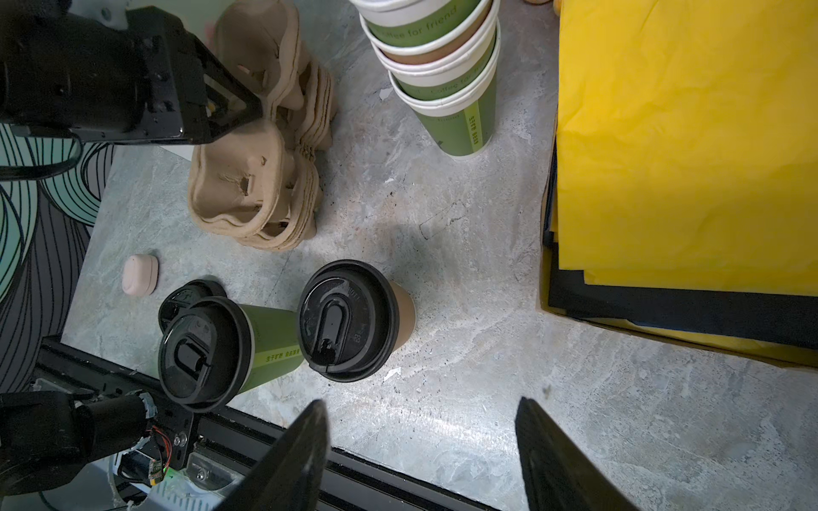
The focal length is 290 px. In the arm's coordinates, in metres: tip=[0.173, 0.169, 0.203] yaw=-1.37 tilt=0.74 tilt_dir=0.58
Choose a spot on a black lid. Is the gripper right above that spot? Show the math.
Black lid: pixel (347, 309)
Going straight down, the gripper lands at: (483, 349)
Error right in the picture ≈ -0.086 m
Error up in the picture ≈ 0.034 m
Picture right, in the arm's axes = (cos(yaw), sin(yaw)) = (cos(-1.37), sin(-1.37)) = (0.199, -0.980)
Picture up, in the arm's axes = (-sin(yaw), cos(yaw)) = (0.980, 0.199)
Move = error right × picture right + error up × picture up = -0.086 × (0.199, -0.980) + 0.034 × (0.980, 0.199) = (0.016, 0.091) m
New position = tip + move = (0.173, 0.169) + (0.016, 0.091) = (0.189, 0.260) m
Length of the move = √(0.016² + 0.091²) = 0.092 m
Lined up (within 0.02 m)? 0.092 ≥ 0.02, so no
